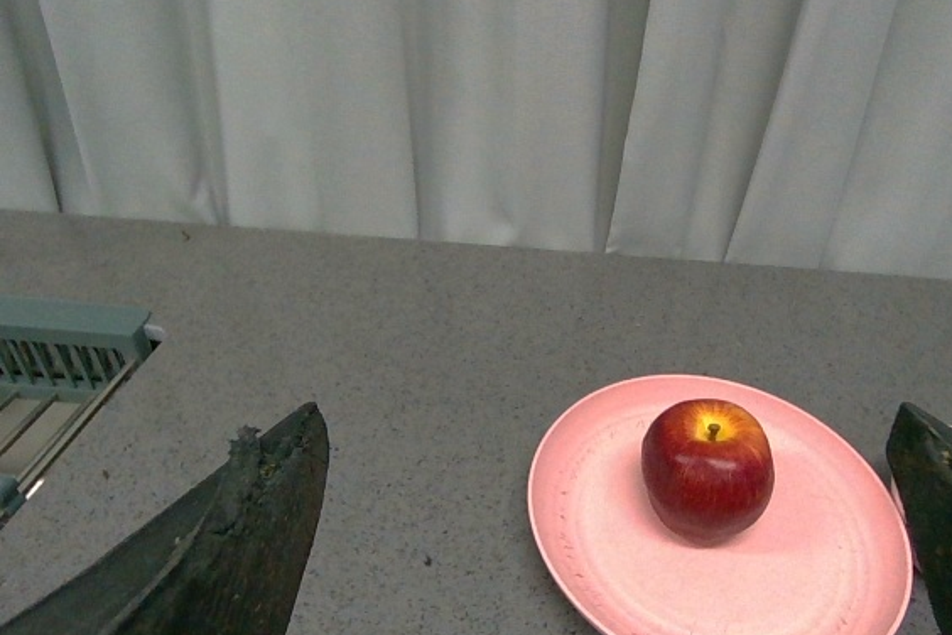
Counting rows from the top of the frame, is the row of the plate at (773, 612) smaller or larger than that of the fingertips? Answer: larger
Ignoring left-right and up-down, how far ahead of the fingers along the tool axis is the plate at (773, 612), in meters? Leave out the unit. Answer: 0.16
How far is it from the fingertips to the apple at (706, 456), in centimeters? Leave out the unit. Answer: 30
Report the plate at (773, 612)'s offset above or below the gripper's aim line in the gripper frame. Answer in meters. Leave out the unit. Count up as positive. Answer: -0.27
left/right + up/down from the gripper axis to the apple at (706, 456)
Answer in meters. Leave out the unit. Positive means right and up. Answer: (0.08, -0.20)
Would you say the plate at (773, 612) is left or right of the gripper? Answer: right
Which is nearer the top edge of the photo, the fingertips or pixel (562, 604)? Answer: the fingertips
